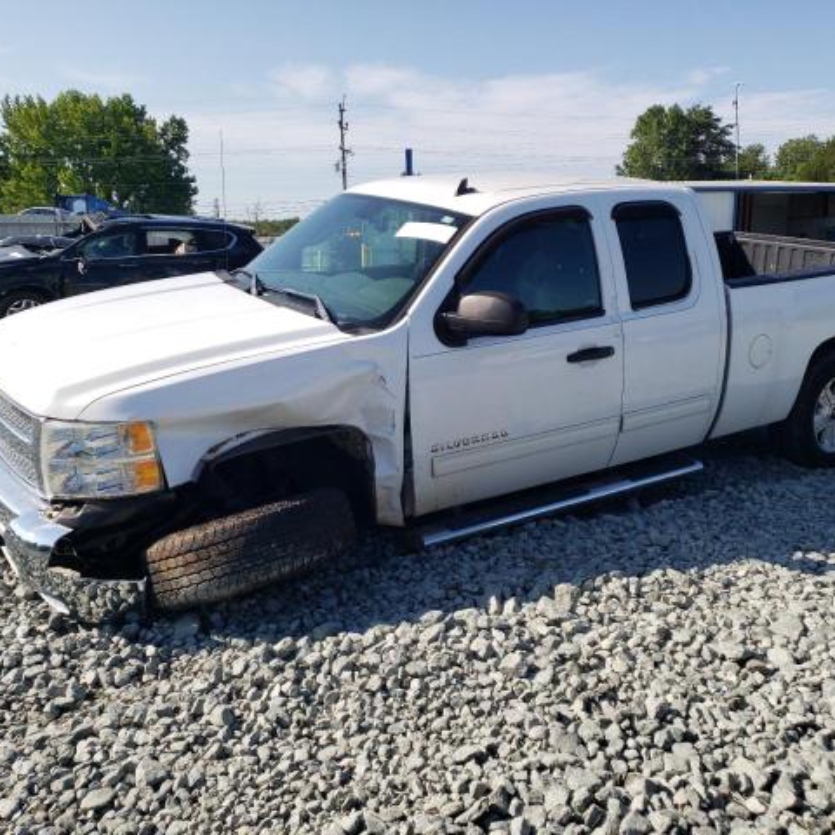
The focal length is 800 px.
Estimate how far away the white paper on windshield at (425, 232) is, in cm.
408.2
